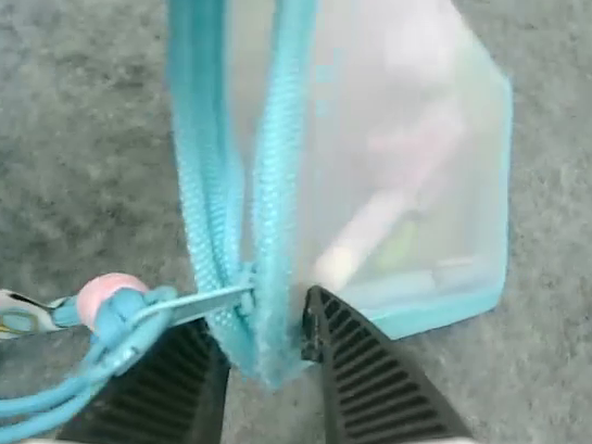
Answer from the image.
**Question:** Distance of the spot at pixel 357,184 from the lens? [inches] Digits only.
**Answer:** 8.3

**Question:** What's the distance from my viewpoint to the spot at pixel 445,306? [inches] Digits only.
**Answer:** 9.0

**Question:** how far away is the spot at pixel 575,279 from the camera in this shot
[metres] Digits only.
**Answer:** 0.270

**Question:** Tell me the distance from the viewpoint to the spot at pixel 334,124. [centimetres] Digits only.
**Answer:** 21.0

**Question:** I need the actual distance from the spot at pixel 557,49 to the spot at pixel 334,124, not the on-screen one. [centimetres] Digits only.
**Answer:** 17.0

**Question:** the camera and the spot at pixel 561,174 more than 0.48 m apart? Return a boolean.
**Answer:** False

